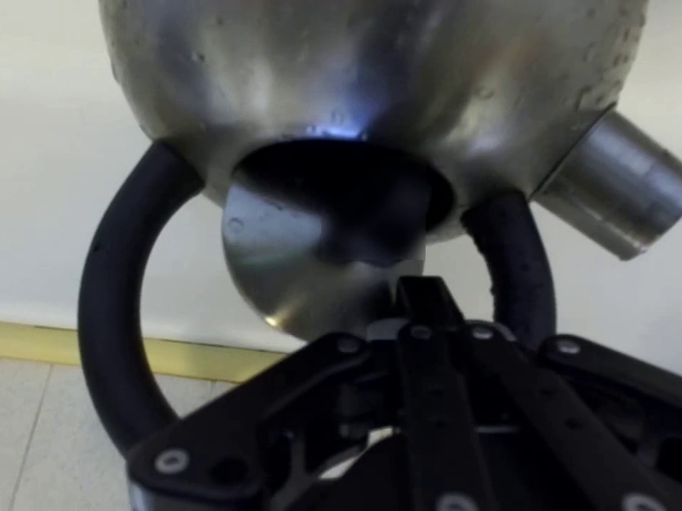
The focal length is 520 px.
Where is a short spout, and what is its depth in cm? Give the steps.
Pixel: (621, 184)
Edges: (570, 151), (672, 227)
Apparent size = √((672 - 570)² + (227 - 151)²) = 127 px
Actual size ≈ 3.7 cm
Distance = focal length · actual size / apparent size = 520 · 3.7 / 127 = 15.1 cm
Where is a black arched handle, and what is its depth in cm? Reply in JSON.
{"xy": [110, 319], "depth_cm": 13.6}
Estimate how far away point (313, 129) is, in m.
0.123
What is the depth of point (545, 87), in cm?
12.2
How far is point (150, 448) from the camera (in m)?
0.088
